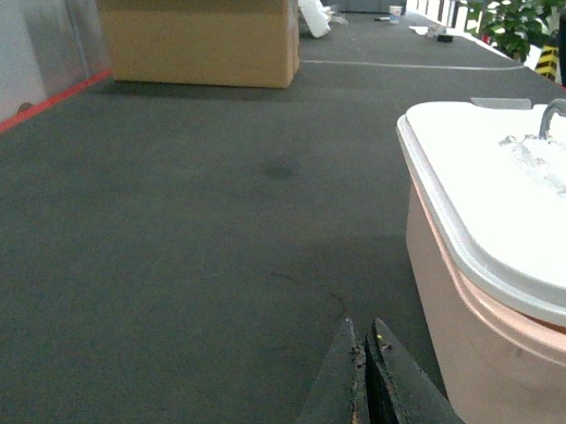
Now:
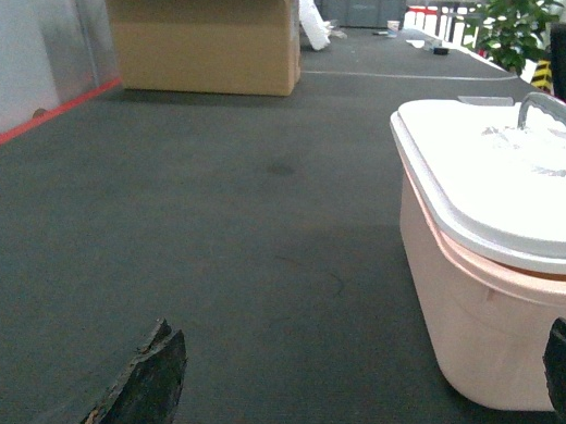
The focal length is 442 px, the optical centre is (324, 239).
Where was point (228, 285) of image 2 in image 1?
[219, 307]
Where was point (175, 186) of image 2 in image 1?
[166, 190]
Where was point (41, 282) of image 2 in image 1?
[16, 304]
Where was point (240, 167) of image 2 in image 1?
[234, 169]
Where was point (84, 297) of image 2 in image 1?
[62, 322]
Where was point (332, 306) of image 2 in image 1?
[333, 332]
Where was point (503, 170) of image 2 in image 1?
[527, 193]
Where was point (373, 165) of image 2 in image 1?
[376, 166]
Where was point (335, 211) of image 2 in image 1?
[336, 219]
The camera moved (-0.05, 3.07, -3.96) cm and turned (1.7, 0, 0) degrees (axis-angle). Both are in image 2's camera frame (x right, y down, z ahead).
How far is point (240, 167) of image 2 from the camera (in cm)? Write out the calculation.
In image 1: (234, 169)
Lens distortion: small
Corrected for the turn = (234, 169) rotated by (-1.7, 0, 0) degrees = (234, 182)
Disparity in y = 182 - 167 = 15 px
Pixels from centre = 182 - 239 = -57 px
Depth = (focal length × move down - pixels from centre × move ahead) / disparity = (442 × 3.07 - (-57) × (-3.96)) / 15 = (1356.94 - 225.72) / 15 = 1131.22 / 15 = 75.4 cm
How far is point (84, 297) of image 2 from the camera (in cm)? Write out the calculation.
In image 1: (62, 322)
Lens distortion: small
Corrected for the turn = (62, 322) rotated by (-1.7, 0, 0) degrees = (60, 336)
Disparity in y = 336 - 297 = 39 px
Pixels from centre = 336 - 239 = 97 px
Depth = (focal length × move down - pixels from centre × move ahead) / disparity = (442 × 3.07 - 97 × (-3.96)) / 39 = (1356.94 - (-384.12)) / 39 = 1741.06 / 39 = 44.6 cm
